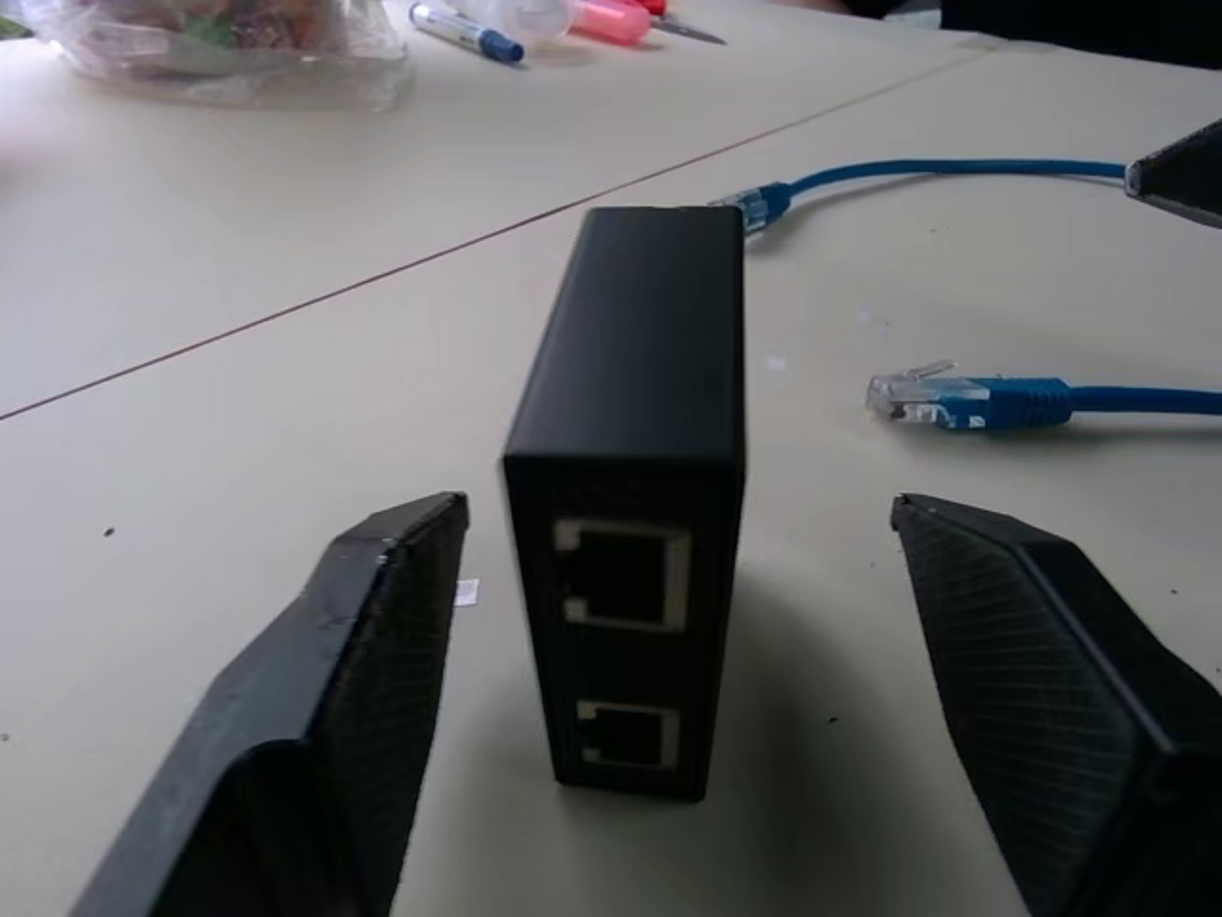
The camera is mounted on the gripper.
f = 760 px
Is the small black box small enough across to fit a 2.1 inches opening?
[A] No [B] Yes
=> [B] Yes
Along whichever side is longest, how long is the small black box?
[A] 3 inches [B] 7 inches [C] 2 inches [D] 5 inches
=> [A] 3 inches
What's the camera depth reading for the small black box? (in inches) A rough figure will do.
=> 3 inches
